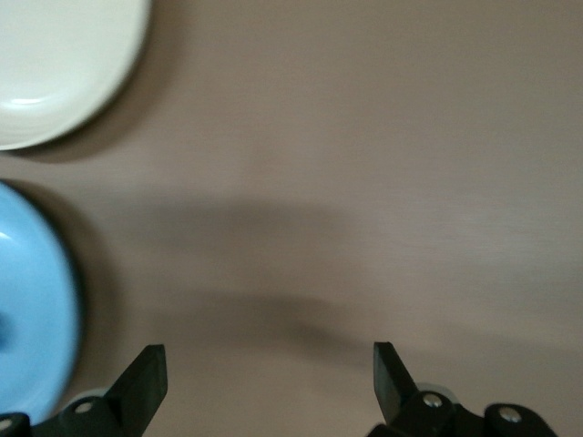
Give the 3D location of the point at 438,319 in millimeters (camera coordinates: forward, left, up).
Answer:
(215, -89, -61)

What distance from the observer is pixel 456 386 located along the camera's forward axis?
0.21 metres

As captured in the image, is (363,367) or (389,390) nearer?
(389,390)

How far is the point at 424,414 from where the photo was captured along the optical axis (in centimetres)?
9.7

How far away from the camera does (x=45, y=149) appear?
0.25 m

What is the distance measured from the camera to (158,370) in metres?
0.14

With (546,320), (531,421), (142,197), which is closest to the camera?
(531,421)

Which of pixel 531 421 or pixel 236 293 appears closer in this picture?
pixel 531 421

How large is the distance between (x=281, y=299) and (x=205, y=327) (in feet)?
0.18

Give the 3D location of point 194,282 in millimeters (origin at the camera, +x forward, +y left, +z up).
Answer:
(239, 67, -43)

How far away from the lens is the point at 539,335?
0.20 m

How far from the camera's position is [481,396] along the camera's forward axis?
8.19 inches

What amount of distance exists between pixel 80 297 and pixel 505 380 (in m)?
0.28

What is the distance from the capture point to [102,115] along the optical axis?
245 millimetres

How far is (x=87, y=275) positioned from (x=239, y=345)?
0.12m

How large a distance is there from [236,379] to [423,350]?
0.397ft

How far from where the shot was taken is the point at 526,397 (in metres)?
0.20
